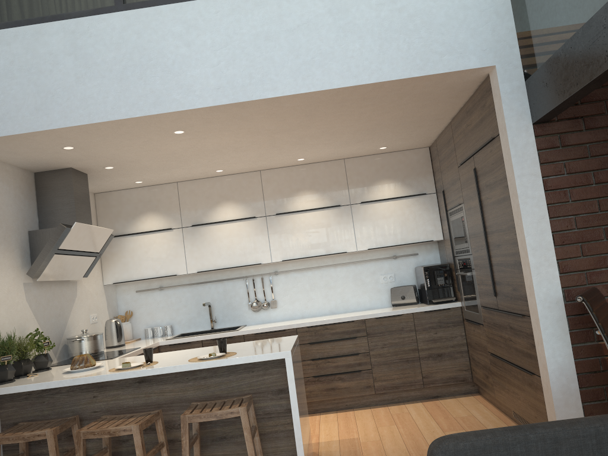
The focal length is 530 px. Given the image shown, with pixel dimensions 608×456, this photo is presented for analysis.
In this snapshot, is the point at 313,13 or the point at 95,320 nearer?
the point at 313,13

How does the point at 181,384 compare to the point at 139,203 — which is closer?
the point at 181,384

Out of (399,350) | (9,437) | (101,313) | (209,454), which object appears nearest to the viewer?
(9,437)

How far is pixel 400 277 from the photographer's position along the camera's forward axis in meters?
5.52

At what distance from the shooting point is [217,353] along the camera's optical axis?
11.0 feet

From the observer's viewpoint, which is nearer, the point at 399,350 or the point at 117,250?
the point at 399,350

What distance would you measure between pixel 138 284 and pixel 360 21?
3685 mm

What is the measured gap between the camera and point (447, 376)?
191 inches

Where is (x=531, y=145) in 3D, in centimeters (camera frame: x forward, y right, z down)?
(318, 137, -50)

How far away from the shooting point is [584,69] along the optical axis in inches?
99.4

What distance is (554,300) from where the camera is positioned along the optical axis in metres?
3.09

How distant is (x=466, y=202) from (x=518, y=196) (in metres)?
1.10

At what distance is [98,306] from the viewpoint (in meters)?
5.16

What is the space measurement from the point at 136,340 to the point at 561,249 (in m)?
4.10

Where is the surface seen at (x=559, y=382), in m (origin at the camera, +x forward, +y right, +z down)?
(3.05, 1.48, 0.90)

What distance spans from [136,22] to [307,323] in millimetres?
2925

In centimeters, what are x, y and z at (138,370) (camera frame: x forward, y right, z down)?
(317, -100, 86)

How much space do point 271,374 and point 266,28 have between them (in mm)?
2187

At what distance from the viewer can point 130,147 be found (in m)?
3.94

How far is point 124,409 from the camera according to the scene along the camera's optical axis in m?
3.37

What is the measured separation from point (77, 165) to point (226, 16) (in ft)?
6.03

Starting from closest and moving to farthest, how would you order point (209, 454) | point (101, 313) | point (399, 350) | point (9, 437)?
1. point (9, 437)
2. point (209, 454)
3. point (399, 350)
4. point (101, 313)

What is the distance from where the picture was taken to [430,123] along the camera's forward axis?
14.5ft
